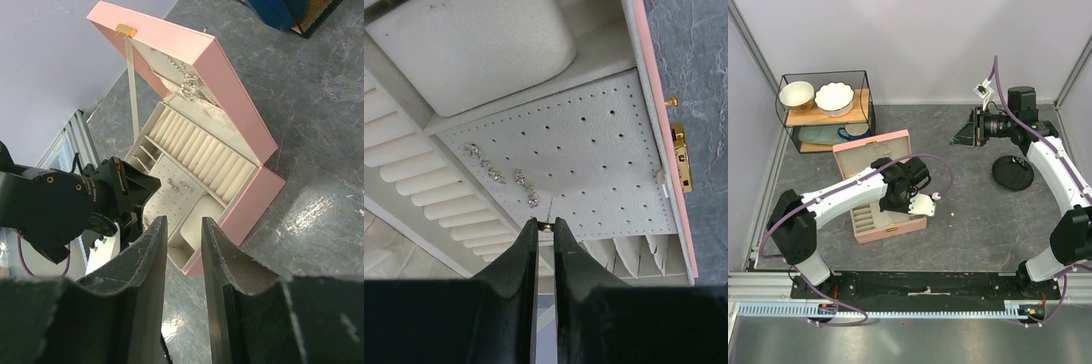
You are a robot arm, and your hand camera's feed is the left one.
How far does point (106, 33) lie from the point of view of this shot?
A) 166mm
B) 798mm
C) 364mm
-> C) 364mm
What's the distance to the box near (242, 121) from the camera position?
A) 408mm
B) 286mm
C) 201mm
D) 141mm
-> B) 286mm
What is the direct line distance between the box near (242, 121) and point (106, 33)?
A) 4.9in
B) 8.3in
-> B) 8.3in
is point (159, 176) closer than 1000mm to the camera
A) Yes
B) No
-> A) Yes
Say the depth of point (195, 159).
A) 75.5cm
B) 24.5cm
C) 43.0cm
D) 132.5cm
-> C) 43.0cm
